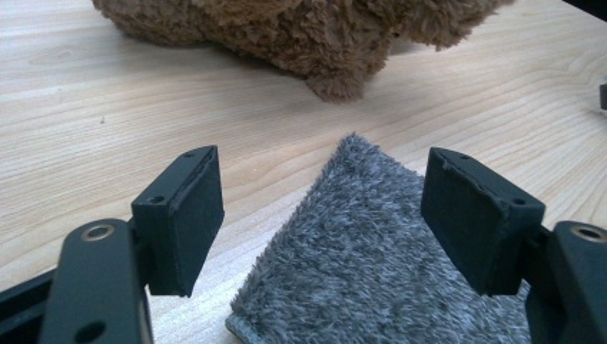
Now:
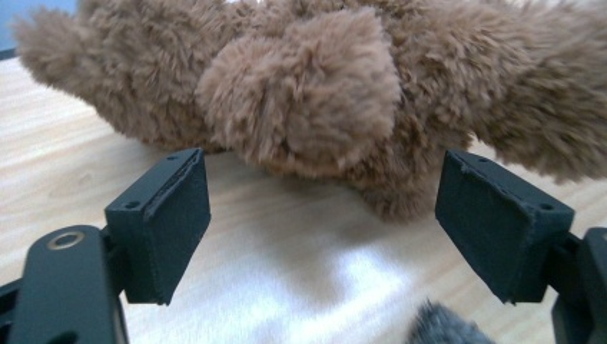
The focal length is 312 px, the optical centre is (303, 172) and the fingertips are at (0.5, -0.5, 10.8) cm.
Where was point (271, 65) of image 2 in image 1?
out of view
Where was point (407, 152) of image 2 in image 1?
[338, 27]
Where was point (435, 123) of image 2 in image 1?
[359, 6]
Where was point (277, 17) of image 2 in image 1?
out of view
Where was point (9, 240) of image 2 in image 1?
out of view
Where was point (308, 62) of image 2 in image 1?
out of view
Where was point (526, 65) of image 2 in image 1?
out of view
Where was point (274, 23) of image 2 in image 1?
out of view
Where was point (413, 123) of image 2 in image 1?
[342, 0]
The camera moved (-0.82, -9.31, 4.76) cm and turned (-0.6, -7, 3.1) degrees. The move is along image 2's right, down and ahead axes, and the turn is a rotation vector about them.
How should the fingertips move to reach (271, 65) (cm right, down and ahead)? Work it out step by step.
Match in image 1: out of view, so can't triangulate
Depth: about 13.2 cm
Right of the camera = (x - centre x) * depth / focal length = (271 - 303) * 13.2 / 312 = -1.4 cm
Down from the camera = (y - centre y) * depth / focal length = (65 - 172) * 13.2 / 312 = -4.5 cm
Offset = (right, down, depth) - fingertips = (-1.4, -4.5, 13.2) - (0.5, -0.5, 10.8) = (-1.9, -4.0, 2.4) cm
Between the fingers? no
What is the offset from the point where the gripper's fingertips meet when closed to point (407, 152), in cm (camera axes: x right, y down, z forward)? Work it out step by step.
Match in image 1: (338, 27)
Lens distortion: small
With the camera's turn undone = (338, 27) rotated by (0.6, 7, -3.1) degrees = (369, 17)
Disparity in y = 17 - 152 = -135 px
Pixels from centre = 17 - 172 = -155 px
Depth = (focal length * move down - pixels from centre * move ahead) / disparity = (312 * (-9.31) - (-155) * 4.76) / (-135) = (-2904.72 - (-737.8)) / (-135) = -2166.92 / (-135) = 16.1 cm
Right of the camera = (x - centre x) * depth / focal length = (407 - 303) * 16.1 / 312 = 5.4 cm
Down from the camera = (y - centre y) * depth / focal length = (152 - 172) * 16.1 / 312 = -1.0 cm
Offset = (right, down, depth) - fingertips = (5.4, -1.0, 16.1) - (0.5, -0.5, 10.8) = (4.9, -0.5, 5.3) cm
Between the fingers? no
